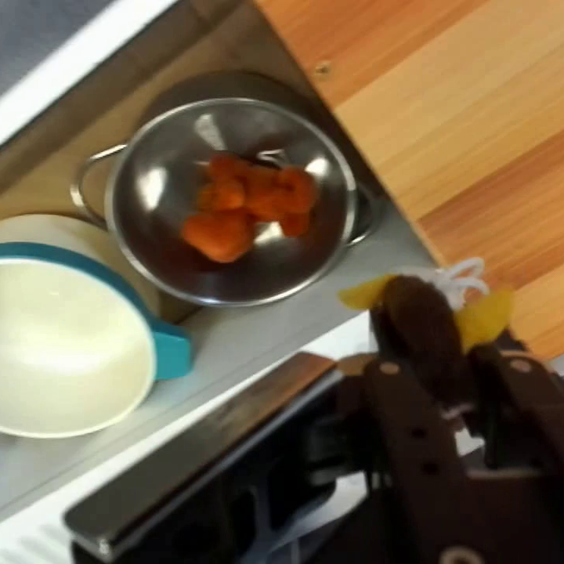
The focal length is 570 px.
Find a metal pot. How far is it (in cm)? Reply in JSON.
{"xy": [231, 112], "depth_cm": 27.7}
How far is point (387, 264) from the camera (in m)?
0.29
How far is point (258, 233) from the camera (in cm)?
32.7
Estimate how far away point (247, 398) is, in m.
0.12
